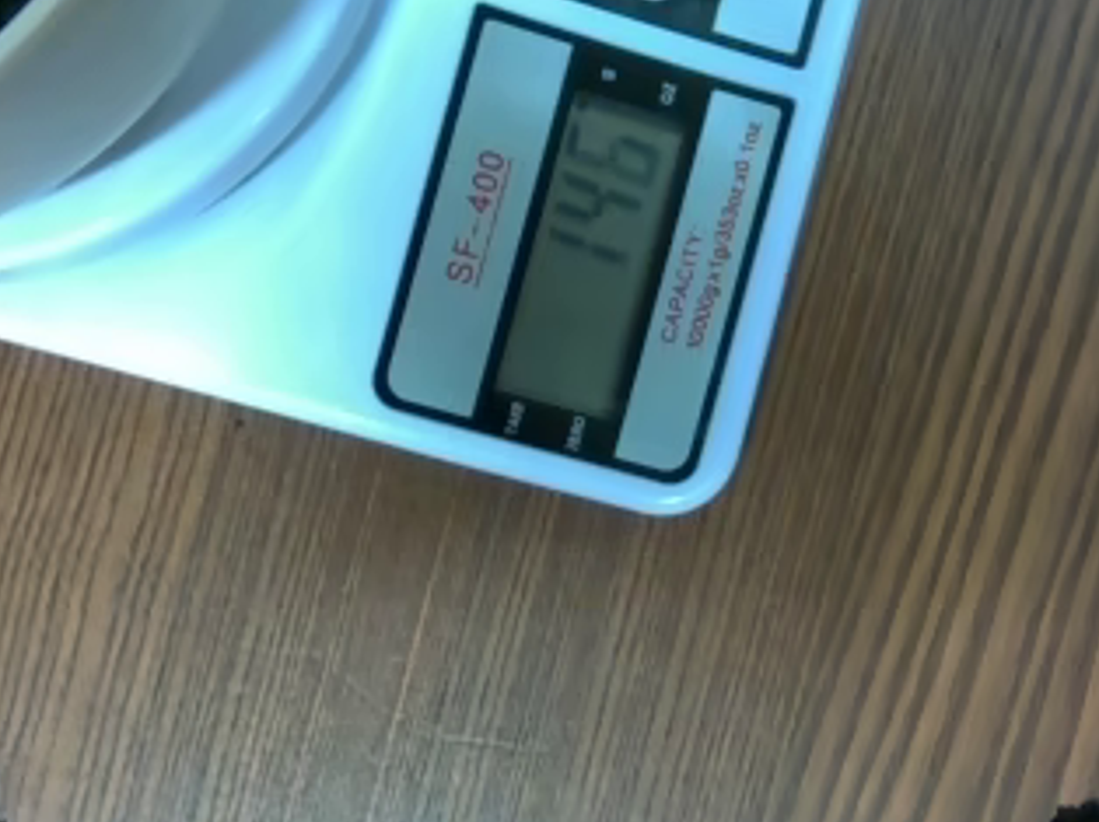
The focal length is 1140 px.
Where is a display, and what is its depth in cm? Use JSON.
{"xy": [596, 243], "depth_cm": 18.8}
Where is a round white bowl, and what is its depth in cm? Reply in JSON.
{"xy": [36, 106], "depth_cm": 11.5}
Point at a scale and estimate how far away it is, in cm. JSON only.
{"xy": [432, 232], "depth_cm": 18.6}
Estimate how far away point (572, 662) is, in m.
0.206
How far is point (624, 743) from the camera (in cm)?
20.6
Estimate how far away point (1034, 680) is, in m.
0.205
